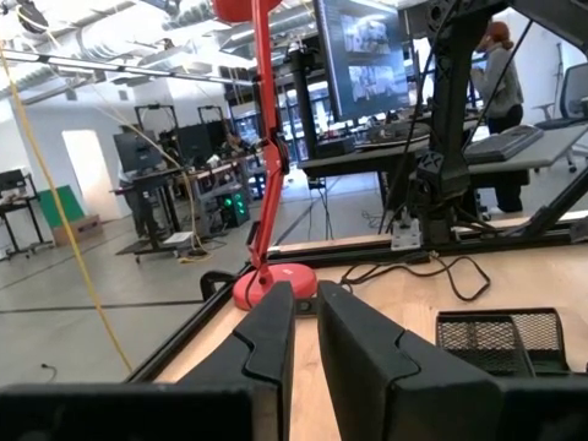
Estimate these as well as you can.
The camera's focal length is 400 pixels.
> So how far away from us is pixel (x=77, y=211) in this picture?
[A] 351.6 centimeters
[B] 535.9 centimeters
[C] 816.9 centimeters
[B] 535.9 centimeters
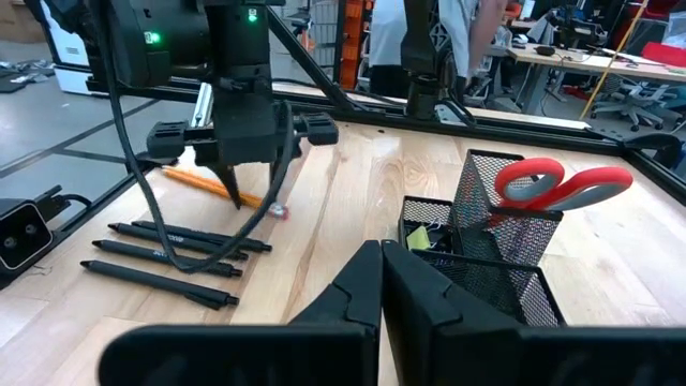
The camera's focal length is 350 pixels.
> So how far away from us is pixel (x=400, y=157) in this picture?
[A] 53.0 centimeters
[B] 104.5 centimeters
[A] 53.0 centimeters
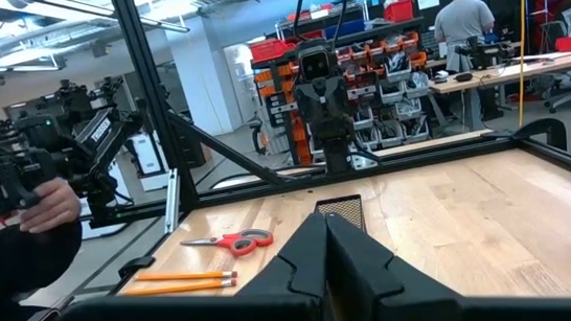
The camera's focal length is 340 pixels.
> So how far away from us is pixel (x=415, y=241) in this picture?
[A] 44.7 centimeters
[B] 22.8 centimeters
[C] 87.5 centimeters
[A] 44.7 centimeters
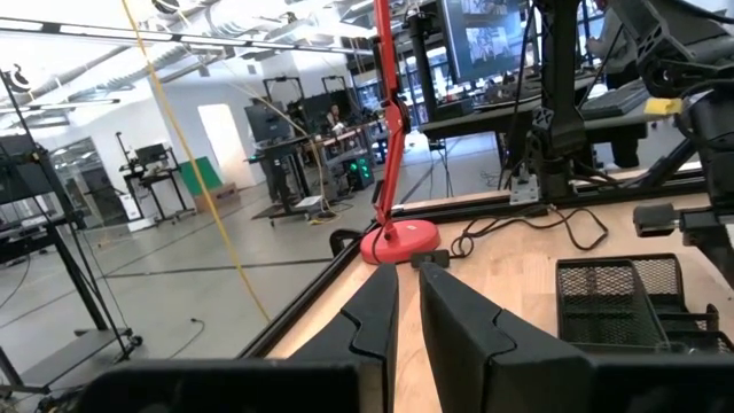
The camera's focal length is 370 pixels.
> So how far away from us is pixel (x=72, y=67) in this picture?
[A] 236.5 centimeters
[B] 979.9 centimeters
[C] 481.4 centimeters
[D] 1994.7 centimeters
[C] 481.4 centimeters
